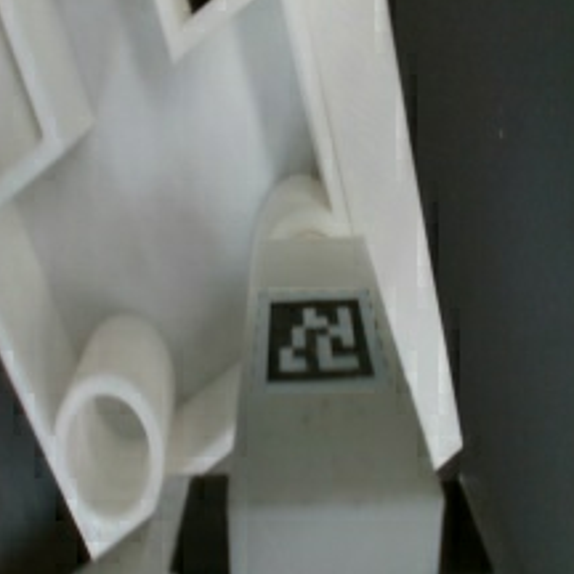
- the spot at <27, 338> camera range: 13 cm
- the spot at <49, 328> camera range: 14 cm
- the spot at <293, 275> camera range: 10 cm
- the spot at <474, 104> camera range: 15 cm
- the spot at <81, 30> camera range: 13 cm
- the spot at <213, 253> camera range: 15 cm
